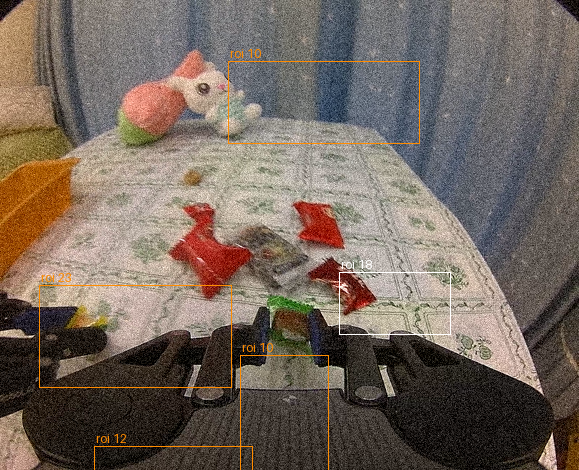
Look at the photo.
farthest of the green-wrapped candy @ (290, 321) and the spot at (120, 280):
The spot at (120, 280)
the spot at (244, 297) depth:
22 cm
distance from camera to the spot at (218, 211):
31 cm
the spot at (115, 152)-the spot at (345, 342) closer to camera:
The spot at (345, 342)
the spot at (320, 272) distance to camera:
22 cm
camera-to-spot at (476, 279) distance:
24 cm
